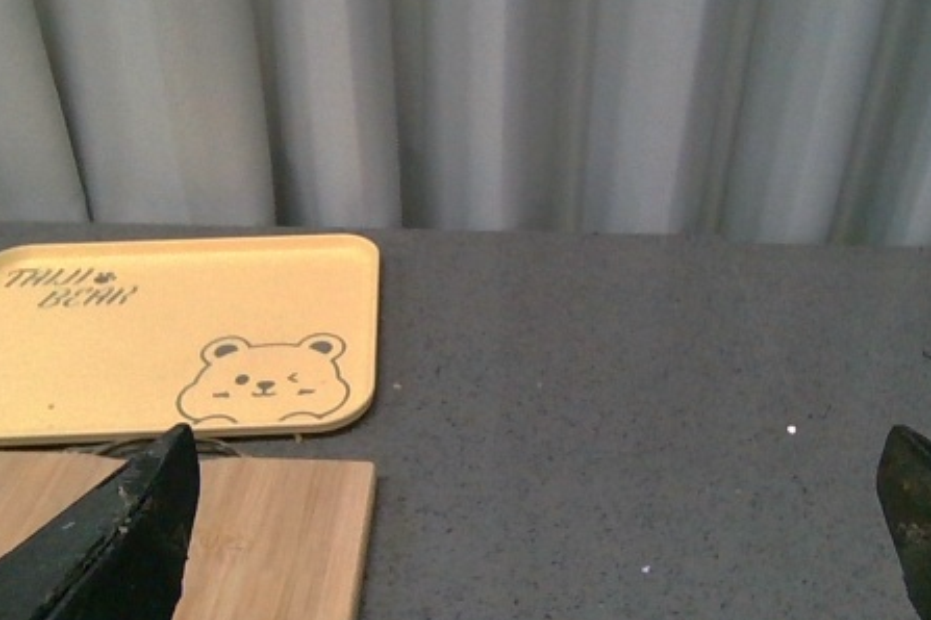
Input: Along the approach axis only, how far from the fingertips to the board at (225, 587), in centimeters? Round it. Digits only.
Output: 17
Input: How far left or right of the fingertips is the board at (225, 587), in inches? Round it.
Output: left by 4
